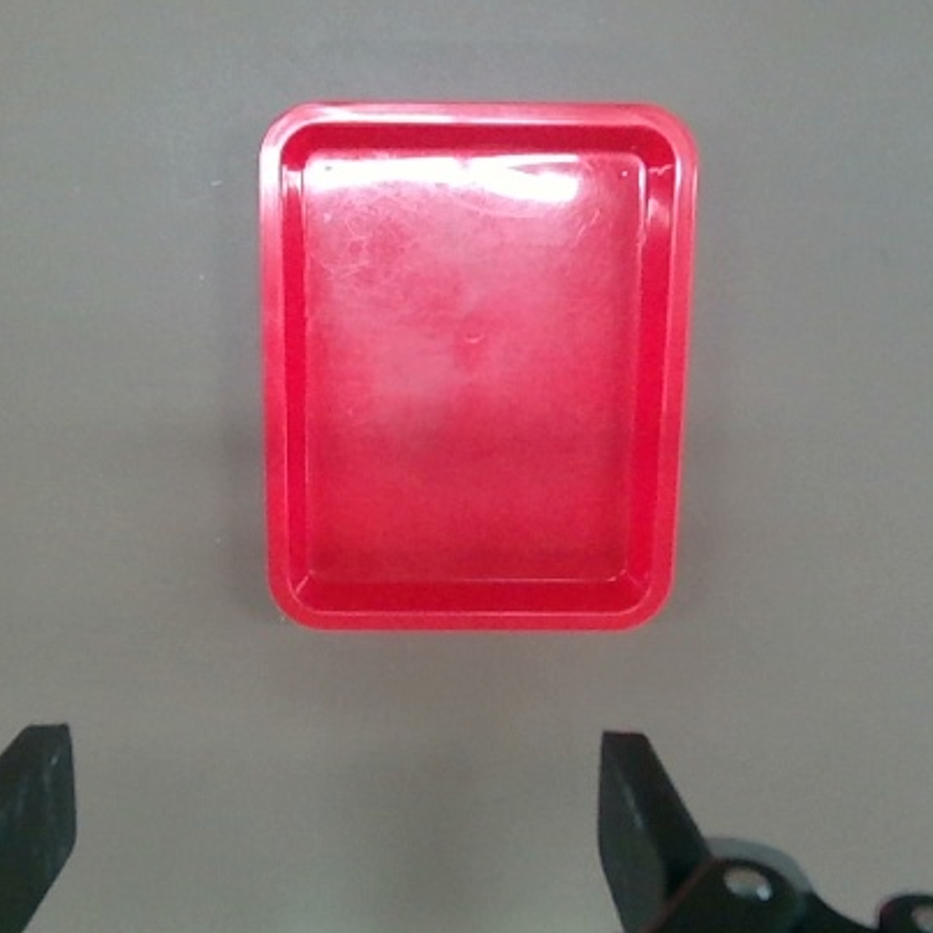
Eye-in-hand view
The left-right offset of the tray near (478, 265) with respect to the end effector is 6.2 cm right.
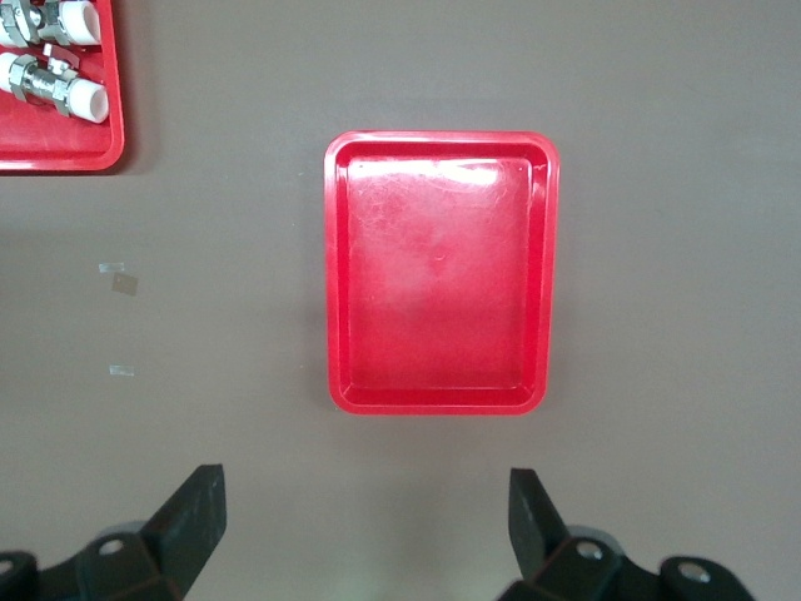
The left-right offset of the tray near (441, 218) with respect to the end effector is 5.9 cm right.
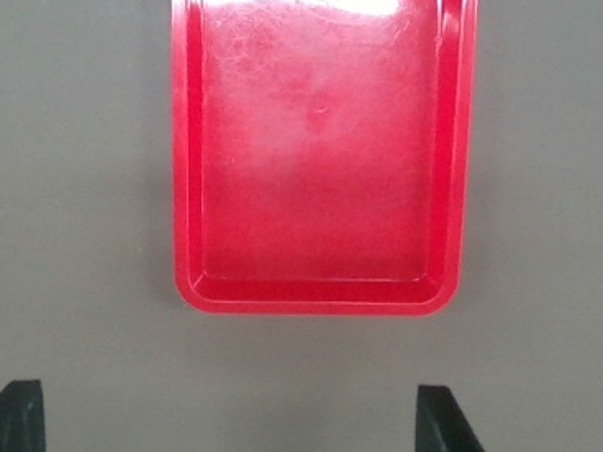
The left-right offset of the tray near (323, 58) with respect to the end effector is 5.7 cm right.
